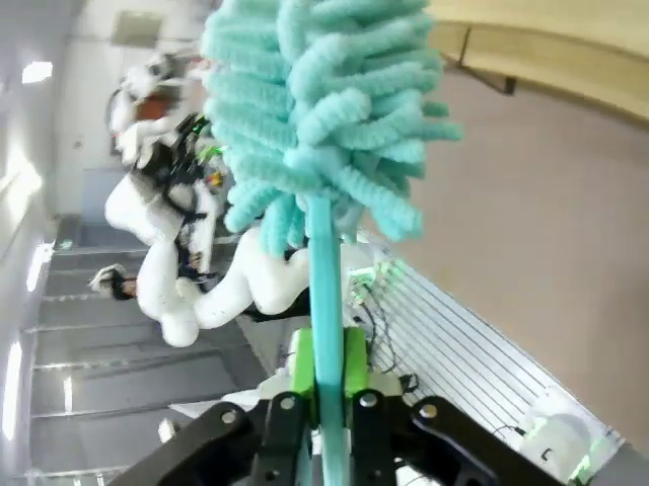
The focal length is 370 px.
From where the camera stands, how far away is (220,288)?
1.035 meters

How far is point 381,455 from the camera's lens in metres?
0.081

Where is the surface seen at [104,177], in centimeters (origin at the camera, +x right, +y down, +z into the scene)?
(-381.0, -126.8, 547.9)

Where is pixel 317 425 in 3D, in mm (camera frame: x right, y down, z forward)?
(-2, 60, 116)

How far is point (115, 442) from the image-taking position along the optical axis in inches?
108.25

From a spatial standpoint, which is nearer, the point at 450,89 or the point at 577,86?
the point at 577,86

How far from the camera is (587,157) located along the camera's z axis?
472 mm

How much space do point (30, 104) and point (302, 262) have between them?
446.7 centimetres

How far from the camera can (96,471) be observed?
232.5cm

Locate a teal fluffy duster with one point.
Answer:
(325,112)

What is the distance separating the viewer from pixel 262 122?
0.353 ft

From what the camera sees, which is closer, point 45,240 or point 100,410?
point 100,410

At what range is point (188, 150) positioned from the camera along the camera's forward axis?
2.202 ft

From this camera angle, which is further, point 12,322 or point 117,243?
point 117,243

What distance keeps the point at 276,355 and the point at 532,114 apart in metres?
3.419

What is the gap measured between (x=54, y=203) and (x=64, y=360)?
3392mm

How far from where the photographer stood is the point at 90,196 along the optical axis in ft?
17.934

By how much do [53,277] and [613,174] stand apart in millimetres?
5544
